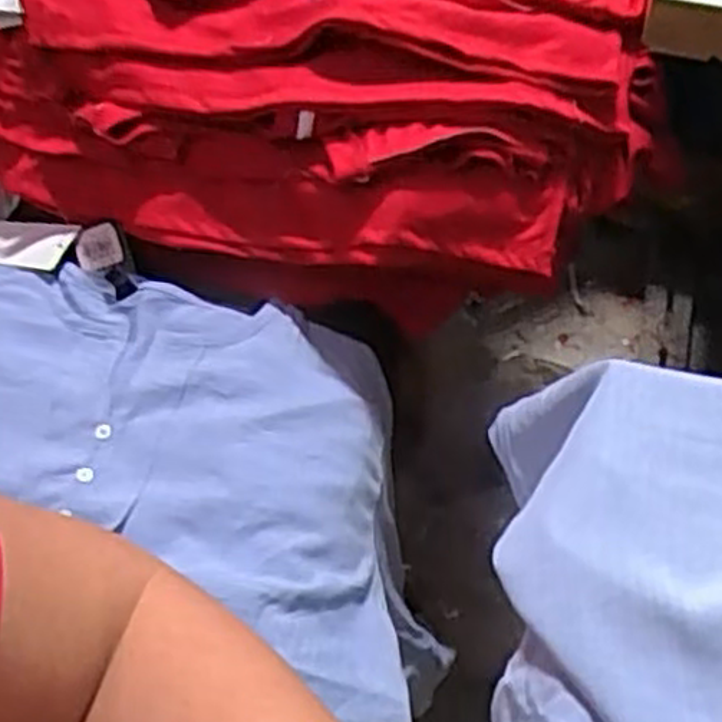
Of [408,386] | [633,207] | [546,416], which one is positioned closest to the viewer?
[546,416]

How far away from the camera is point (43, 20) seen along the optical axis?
74.5 cm

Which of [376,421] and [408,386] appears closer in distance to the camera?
[376,421]

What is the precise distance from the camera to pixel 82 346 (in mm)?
750

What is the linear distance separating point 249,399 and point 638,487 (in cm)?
37.5

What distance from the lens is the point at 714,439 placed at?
0.416 m

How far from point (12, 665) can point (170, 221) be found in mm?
485

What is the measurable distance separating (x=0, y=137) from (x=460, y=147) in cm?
37.2

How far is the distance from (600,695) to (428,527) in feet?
2.391

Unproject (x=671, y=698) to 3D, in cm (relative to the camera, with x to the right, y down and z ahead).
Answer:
(11.0, 12.0, 34.7)

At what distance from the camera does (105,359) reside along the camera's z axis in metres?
0.744

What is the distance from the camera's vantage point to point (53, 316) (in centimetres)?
76.8

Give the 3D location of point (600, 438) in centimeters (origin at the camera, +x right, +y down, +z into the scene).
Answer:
(10.3, 3.3, 41.9)

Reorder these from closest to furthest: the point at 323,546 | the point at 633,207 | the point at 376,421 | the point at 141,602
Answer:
the point at 141,602
the point at 323,546
the point at 376,421
the point at 633,207

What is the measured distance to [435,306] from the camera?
816mm

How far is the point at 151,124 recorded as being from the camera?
0.730 meters

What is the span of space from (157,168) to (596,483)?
0.463 meters

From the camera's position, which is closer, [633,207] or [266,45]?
[266,45]

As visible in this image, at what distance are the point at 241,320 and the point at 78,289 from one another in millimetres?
133

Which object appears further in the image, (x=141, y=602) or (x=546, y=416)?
(x=546, y=416)

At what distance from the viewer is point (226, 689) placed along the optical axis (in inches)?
13.10

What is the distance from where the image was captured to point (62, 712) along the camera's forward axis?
333mm

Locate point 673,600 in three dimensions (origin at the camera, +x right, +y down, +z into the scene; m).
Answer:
(0.115, 0.088, 0.359)
